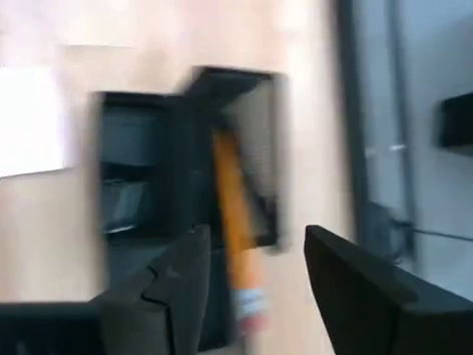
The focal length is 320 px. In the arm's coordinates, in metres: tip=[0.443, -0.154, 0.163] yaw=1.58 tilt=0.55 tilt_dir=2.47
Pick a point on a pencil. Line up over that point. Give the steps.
Pencil: pixel (234, 226)
Going straight down, the gripper lands at: (170, 216)
Offset right in the image ≈ 0.024 m
Offset up in the image ≈ -0.003 m
Image right, in the arm's axes = (cos(yaw), sin(yaw)) = (cos(1.58), sin(1.58)) = (-0.009, 1.000)
Image up, in the arm's axes = (-sin(yaw), cos(yaw)) = (-1.000, -0.009)
Move = offset right · image right + offset up · image up = 0.024 · (-0.009, 1.000) + (-0.003) · (-1.000, -0.009) = (0.003, 0.024) m
New position = tip + move = (0.443, -0.154) + (0.003, 0.024) = (0.446, -0.130) m
Length of the move = √(0.003² + 0.024²) = 0.024 m
Lined up to begin with (within 0.02 m)? 0.024 ≥ 0.02, so no
